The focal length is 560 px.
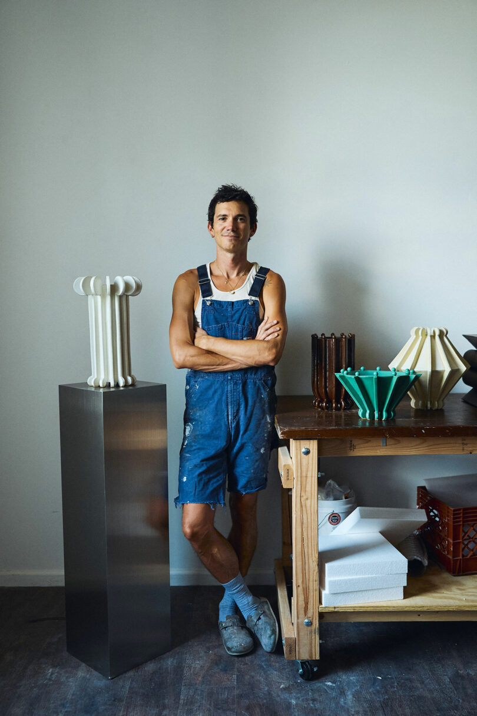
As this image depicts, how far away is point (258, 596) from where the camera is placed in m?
2.62

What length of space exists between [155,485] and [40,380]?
966mm

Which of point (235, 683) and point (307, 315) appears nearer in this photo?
point (235, 683)

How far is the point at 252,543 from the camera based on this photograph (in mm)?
2449

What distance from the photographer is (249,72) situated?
2.62 meters

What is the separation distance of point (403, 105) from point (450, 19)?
17.1 inches

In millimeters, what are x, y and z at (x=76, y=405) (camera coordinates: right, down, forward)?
(-597, 176, 2055)

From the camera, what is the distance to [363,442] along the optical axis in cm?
193

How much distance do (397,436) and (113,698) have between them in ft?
4.32

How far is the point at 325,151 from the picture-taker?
2.64 m

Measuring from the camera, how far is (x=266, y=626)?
2.22 metres

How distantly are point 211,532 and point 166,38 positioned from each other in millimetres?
2247

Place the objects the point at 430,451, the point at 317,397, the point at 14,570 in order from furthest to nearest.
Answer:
1. the point at 14,570
2. the point at 317,397
3. the point at 430,451

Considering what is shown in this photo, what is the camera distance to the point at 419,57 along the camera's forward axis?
259cm

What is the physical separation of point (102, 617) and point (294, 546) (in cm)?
74

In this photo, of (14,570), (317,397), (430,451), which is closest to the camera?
(430,451)

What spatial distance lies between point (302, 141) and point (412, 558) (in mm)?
1905

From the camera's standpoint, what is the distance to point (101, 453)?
6.40 ft

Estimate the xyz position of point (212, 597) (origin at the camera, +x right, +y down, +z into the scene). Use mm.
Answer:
(-122, 1135, 2641)

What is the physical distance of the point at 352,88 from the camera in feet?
8.57

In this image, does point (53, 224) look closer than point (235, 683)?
No

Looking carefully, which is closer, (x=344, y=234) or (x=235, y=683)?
(x=235, y=683)

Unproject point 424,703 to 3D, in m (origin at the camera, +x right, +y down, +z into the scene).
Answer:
(0.62, 1.15, 1.85)
